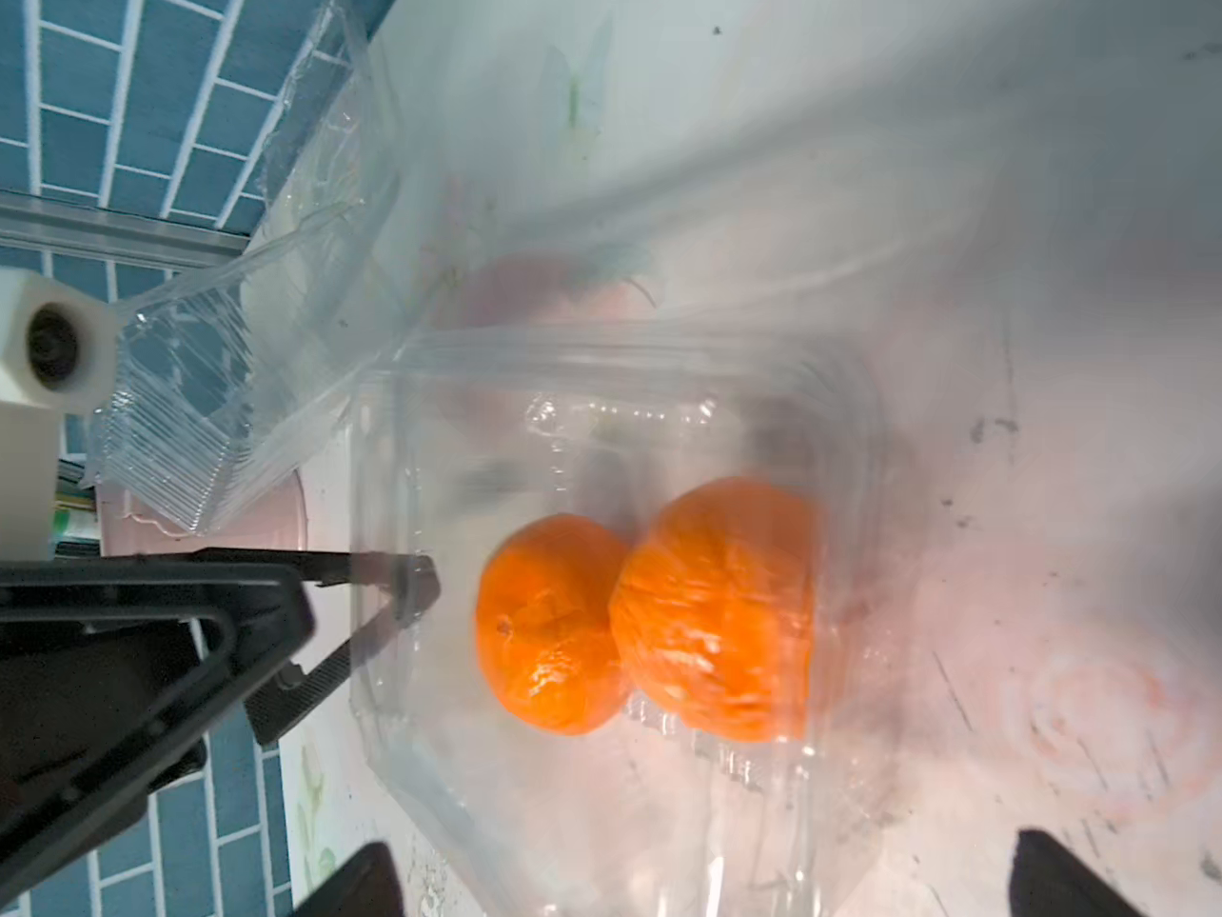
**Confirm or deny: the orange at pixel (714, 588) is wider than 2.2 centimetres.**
yes

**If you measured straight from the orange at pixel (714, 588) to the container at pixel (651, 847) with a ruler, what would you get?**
Roughly 12.4 centimetres in a straight line.

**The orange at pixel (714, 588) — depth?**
The camera is 14.4 centimetres from the orange at pixel (714, 588).

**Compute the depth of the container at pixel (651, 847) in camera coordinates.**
It's 22.3 centimetres away.

